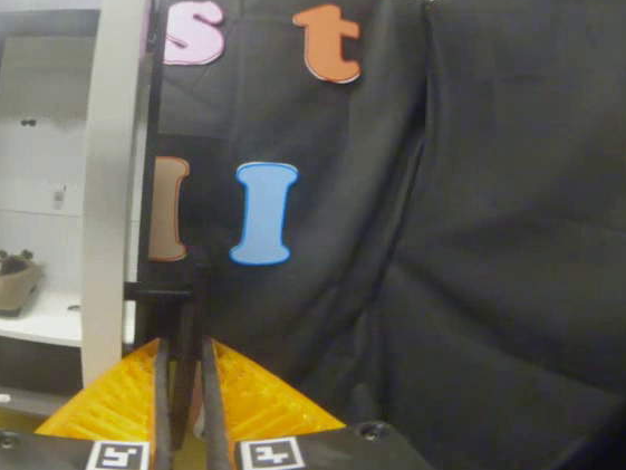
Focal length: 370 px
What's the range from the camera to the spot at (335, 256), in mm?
Somewhere near 960 millimetres.
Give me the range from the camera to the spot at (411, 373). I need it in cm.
Somewhere near 93.1 centimetres.
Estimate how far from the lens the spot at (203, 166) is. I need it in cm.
It's 84.2 centimetres away.
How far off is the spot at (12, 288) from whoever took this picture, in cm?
Approximately 40.8 centimetres.
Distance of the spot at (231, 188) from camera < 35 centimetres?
No.
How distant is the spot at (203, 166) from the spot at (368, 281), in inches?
I get 22.7 inches.
